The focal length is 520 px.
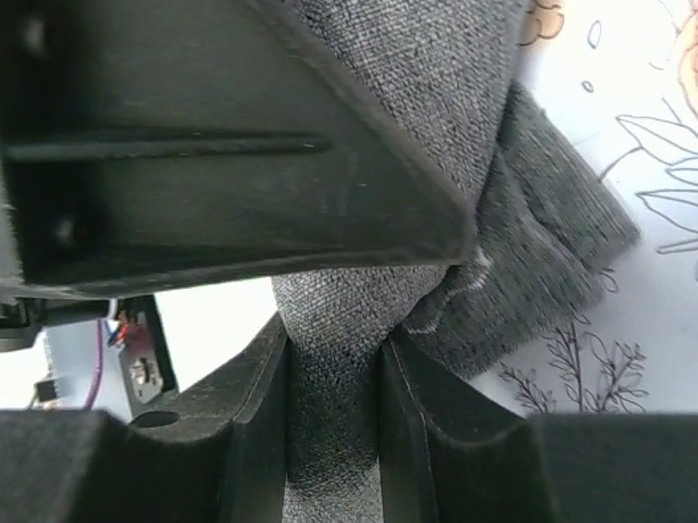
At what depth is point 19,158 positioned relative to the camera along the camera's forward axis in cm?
7.4

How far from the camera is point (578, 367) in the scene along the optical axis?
0.126 m

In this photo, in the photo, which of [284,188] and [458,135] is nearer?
[284,188]

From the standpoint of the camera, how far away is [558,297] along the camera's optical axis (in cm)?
12.6

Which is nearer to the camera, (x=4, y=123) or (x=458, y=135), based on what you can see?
(x=4, y=123)

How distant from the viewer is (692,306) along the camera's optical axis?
106 mm

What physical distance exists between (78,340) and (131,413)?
0.522 feet

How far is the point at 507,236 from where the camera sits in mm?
132

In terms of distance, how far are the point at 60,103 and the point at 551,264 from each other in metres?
0.108

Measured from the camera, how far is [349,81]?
85 millimetres

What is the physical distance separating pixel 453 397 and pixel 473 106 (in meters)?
0.070

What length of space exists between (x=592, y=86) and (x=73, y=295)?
4.47 inches

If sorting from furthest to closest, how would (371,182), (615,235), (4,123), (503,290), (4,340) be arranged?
(4,340) → (503,290) → (615,235) → (371,182) → (4,123)

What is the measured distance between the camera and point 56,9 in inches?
3.03

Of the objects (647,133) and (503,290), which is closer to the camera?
(647,133)

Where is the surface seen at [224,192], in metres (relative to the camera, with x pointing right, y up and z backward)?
(-0.022, 0.012, -0.091)

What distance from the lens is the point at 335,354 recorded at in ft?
0.400

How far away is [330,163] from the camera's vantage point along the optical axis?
9.0 centimetres

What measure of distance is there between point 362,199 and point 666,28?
7.1cm

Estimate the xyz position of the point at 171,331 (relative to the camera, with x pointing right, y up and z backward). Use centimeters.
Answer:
(-11.6, -4.6, -33.8)

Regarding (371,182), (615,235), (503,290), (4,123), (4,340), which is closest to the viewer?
(4,123)

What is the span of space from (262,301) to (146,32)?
6.73 inches

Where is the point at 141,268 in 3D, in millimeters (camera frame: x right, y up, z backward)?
(-35, -1, -88)
